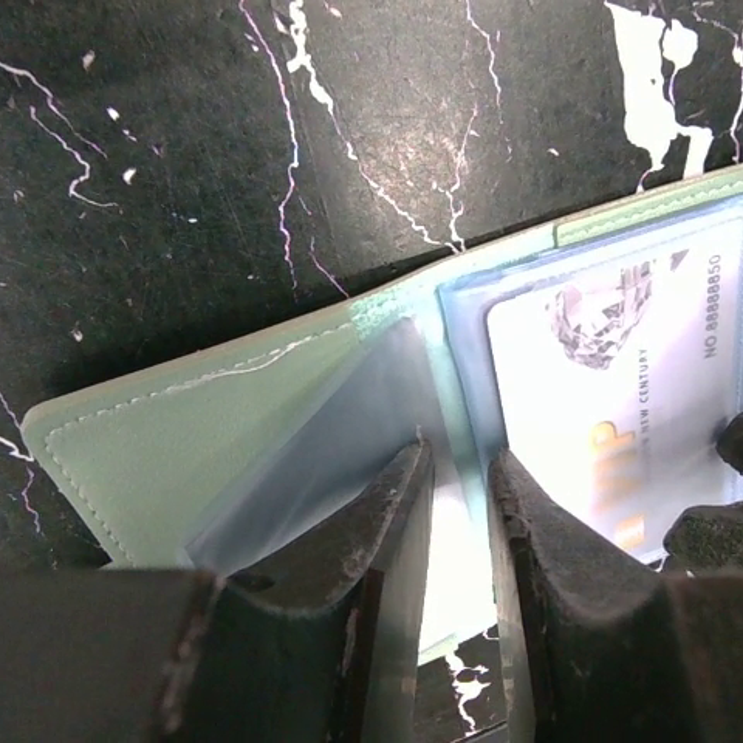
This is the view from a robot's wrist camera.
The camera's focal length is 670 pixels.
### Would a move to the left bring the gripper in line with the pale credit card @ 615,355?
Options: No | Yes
No

